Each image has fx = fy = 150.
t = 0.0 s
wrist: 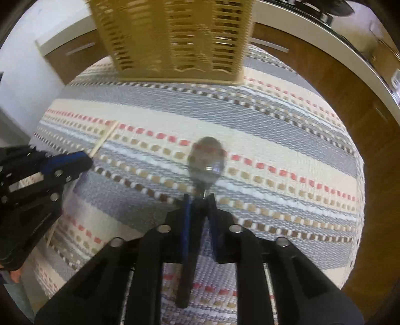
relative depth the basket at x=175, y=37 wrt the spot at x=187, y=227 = 37 mm.
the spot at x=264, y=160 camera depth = 144 mm.
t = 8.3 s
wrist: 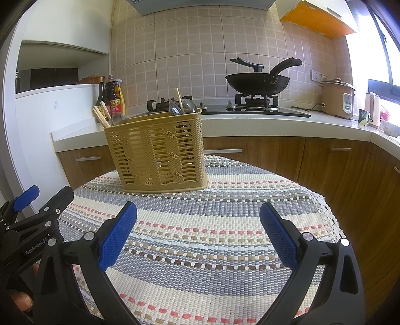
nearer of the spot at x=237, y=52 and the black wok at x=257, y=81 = The black wok at x=257, y=81.
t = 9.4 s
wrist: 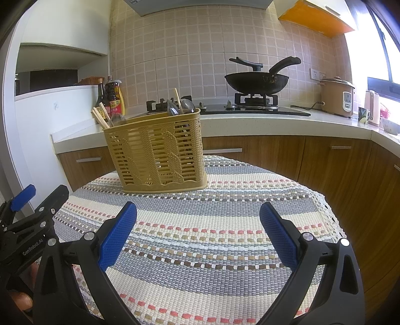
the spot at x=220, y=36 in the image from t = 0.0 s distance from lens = 117 mm.
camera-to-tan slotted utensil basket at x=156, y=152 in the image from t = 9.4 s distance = 263 mm.
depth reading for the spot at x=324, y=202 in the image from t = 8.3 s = 211 mm.
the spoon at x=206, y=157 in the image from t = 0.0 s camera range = 143 mm.
